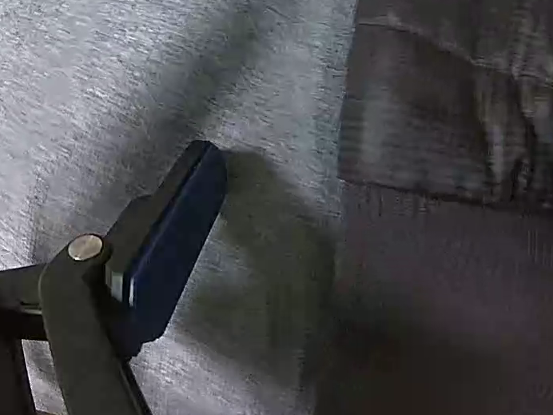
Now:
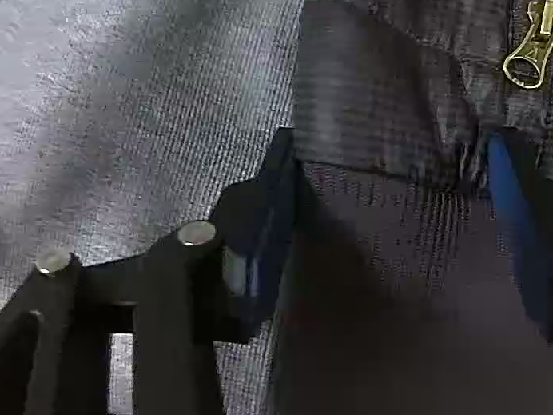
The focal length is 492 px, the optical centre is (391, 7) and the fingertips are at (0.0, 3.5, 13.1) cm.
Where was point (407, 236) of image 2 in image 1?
[465, 259]
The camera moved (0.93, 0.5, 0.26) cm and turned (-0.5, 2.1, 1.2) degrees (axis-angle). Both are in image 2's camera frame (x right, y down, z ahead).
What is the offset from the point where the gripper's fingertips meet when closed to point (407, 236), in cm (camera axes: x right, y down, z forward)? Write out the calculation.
Match in image 1: (465, 259)
Lens distortion: too large to triangulate
Estimated depth ≈ 9.9 cm
Right of the camera ≈ 0.3 cm
Down from the camera ≈ 5.0 cm
Offset = (right, down, depth) - fingertips = (0.3, 5.0, 9.9) - (0.0, 3.5, 13.1) = (0.3, 1.5, -3.2) cm
Between the fingers? maybe
